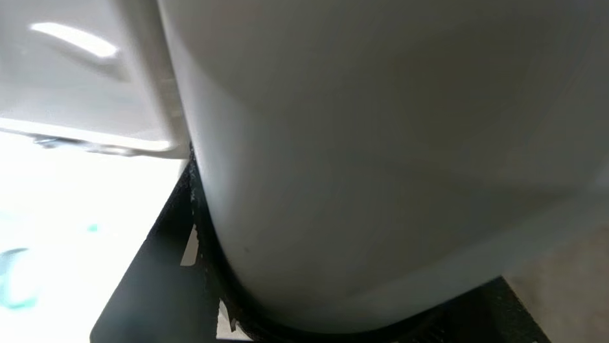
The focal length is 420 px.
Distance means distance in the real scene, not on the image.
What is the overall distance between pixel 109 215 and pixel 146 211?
0.036 m

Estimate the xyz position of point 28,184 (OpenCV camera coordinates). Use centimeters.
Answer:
(-27.6, 1.3, 39.0)

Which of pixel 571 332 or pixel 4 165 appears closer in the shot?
pixel 4 165

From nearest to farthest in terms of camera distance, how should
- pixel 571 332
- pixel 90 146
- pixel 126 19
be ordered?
pixel 126 19, pixel 90 146, pixel 571 332

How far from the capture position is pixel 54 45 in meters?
0.246

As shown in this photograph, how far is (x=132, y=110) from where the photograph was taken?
31.8cm

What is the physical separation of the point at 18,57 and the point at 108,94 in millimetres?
62

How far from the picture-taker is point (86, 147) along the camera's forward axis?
15.29 inches

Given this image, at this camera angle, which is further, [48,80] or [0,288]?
[0,288]

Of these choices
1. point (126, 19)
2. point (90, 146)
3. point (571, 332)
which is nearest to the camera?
point (126, 19)

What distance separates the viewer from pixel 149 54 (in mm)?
262

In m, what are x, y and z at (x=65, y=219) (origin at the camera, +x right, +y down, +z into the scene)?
(-0.237, 0.048, 0.392)

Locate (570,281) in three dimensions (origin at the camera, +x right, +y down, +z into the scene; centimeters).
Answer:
(50.5, 20.9, 84.0)

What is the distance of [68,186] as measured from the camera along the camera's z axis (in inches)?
15.55

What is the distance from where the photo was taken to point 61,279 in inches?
19.16

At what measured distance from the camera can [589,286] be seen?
84.0cm

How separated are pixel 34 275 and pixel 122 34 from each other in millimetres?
413

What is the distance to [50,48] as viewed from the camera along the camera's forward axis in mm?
250

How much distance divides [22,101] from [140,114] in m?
0.097

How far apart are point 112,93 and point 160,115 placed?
1.65 inches

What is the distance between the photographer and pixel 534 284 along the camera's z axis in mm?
828

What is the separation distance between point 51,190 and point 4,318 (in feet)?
0.750
